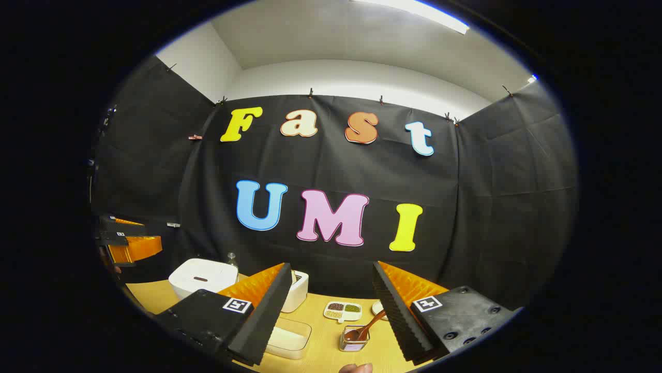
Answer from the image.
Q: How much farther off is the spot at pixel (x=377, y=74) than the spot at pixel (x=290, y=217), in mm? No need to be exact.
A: 293 mm
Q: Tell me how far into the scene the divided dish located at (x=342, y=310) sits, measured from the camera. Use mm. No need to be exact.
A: 545 mm
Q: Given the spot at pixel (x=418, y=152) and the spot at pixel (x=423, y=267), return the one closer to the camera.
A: the spot at pixel (x=423, y=267)
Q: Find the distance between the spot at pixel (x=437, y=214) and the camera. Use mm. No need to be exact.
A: 859 mm
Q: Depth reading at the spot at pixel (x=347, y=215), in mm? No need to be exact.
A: 876 mm
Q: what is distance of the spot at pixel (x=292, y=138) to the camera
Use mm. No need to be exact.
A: 980 mm
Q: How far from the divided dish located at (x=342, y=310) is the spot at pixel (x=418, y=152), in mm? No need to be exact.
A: 1088 mm
